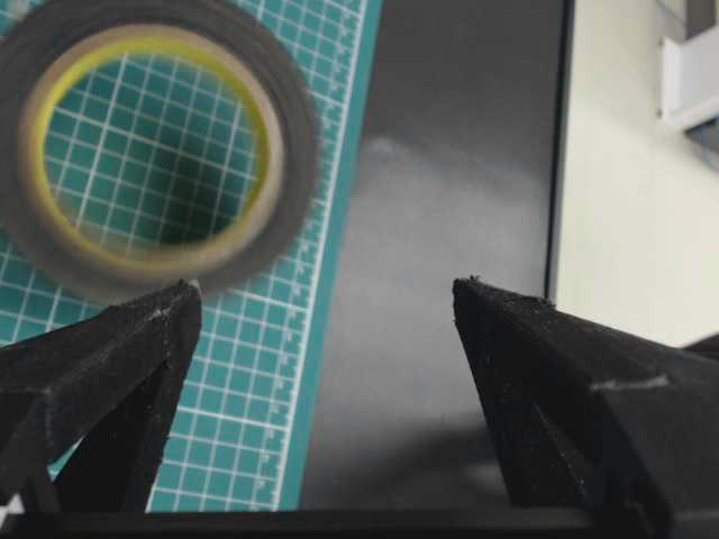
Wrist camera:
The spot at 448,309 is less than 0.8 meters from camera, true? (yes/no)
Answer:
yes
How far from the camera would you say the spot at 445,45 is?
Answer:
I'd say 0.379 meters.
Which of these two is further from the camera: the spot at 356,198, the tape roll at 146,263?
Answer:
The more distant is the spot at 356,198.
